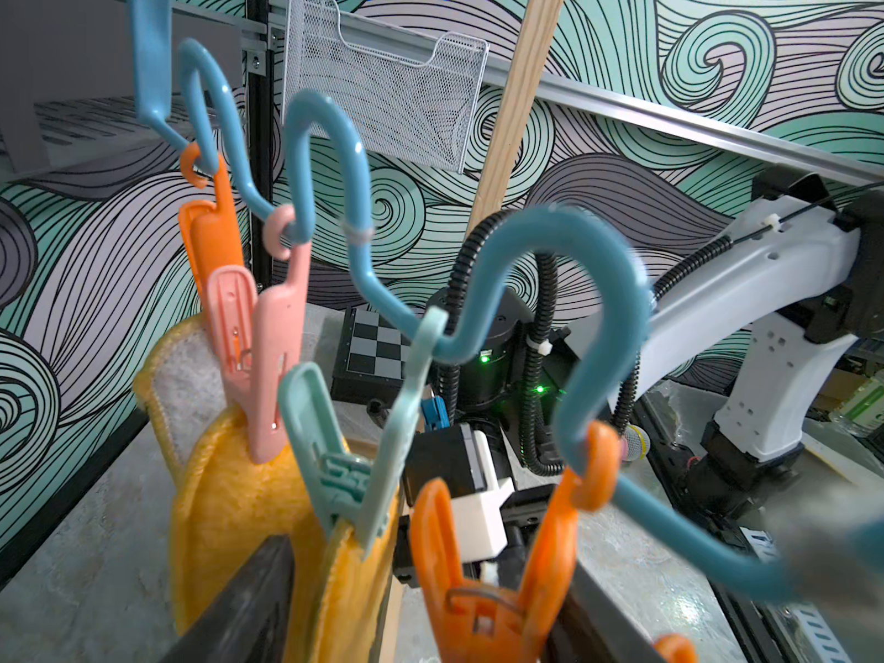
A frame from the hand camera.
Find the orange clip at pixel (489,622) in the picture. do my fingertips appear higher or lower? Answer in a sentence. In the picture, the fingertips appear higher than the orange clip at pixel (489,622).
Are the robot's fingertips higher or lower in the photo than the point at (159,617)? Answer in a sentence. In the photo, the robot's fingertips appear higher than the point at (159,617).
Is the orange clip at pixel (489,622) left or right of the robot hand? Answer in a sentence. To line up with the orange clip at pixel (489,622), the gripper must shift right.
